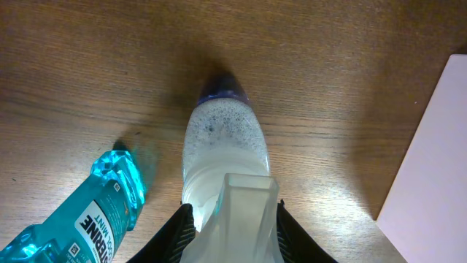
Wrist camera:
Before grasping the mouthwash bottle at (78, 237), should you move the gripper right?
no

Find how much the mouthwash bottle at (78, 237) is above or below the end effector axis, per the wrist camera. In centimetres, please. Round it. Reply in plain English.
Estimate: 5 centimeters down.

